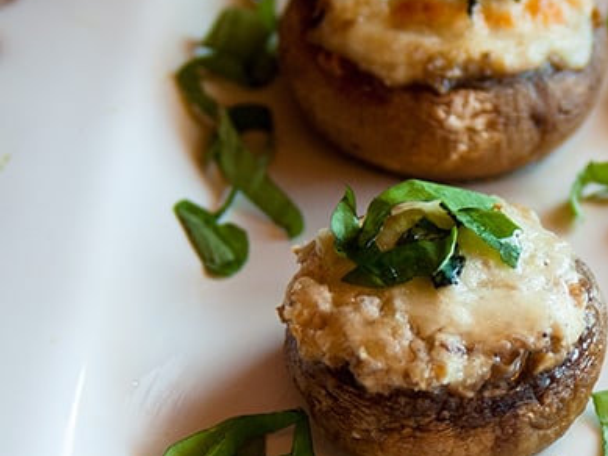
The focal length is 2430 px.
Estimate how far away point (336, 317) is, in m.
0.38
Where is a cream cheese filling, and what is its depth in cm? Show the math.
Location: (439, 317)
Edges: (286, 324), (583, 308)
Apparent size = √((583 - 286)² + (324 - 308)²) = 297 px
Physical size ≈ 4.6 cm
Distance = focal length · physical size / apparent size = 2430 · 4.6 / 297 = 37.6 cm
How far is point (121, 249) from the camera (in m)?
0.41
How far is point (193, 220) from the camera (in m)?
0.42
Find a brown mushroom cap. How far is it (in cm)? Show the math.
Location: (450, 413)
Edges: (321, 428), (591, 391)
Apparent size = √((591 - 321)² + (428 - 391)²) = 273 px
Physical size ≈ 4.3 cm
Distance = focal length · physical size / apparent size = 2430 · 4.3 / 273 = 38.3 cm
